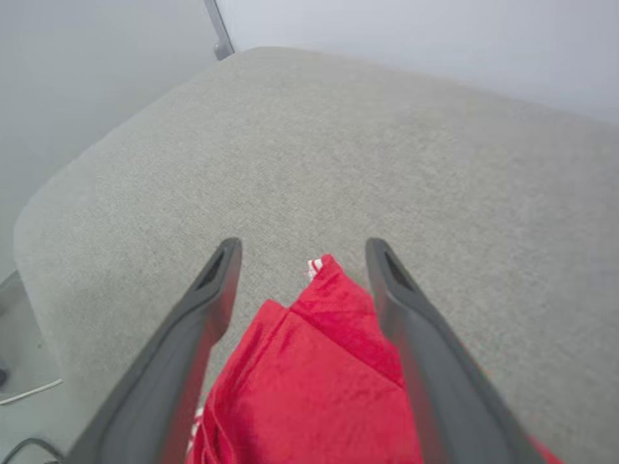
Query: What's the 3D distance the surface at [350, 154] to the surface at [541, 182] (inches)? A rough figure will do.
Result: 6 in
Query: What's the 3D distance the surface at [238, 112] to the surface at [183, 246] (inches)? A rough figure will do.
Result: 8 in
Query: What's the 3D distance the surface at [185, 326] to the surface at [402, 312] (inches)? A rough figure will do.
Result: 2 in
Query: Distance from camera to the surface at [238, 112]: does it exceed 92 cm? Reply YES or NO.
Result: NO
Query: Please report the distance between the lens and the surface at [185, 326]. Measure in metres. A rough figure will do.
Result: 0.07 m
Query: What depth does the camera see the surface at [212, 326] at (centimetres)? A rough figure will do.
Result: 8 cm
